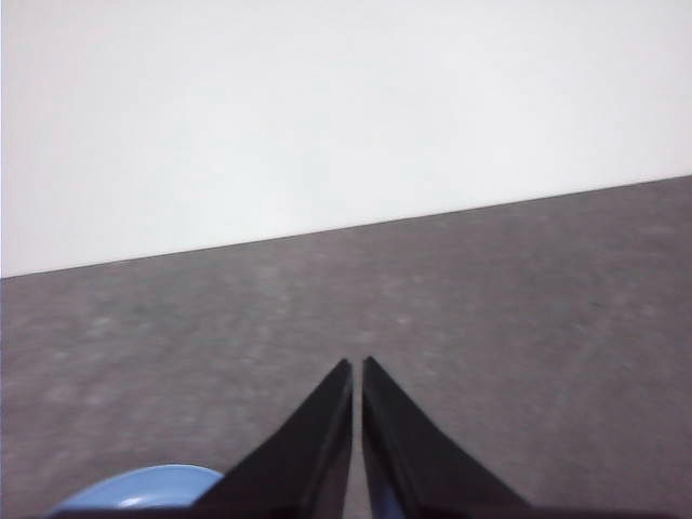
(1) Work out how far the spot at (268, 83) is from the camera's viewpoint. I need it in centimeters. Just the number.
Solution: 68.3
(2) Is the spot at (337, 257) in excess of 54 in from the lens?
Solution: no
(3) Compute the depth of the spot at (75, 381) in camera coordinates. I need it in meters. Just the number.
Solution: 0.535
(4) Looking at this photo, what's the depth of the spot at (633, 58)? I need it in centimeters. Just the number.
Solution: 62.5
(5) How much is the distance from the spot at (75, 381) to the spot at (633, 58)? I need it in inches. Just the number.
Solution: 30.4
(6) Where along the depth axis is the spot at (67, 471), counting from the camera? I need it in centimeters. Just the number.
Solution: 41.4
